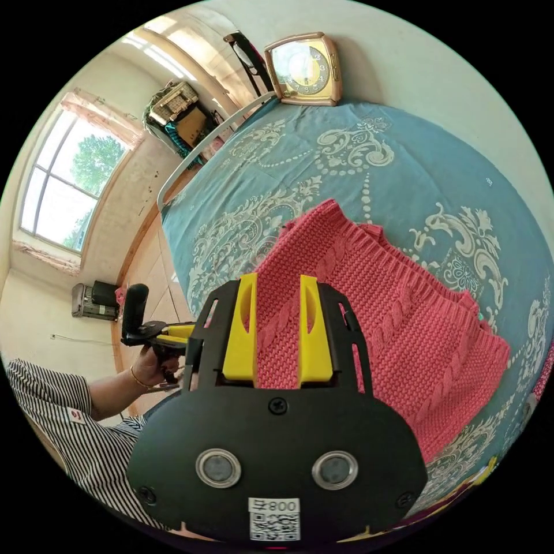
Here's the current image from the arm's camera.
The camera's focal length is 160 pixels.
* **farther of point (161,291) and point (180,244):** point (161,291)
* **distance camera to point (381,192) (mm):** 256
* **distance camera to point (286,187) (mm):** 357
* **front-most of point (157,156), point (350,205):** point (350,205)
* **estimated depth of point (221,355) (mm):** 65
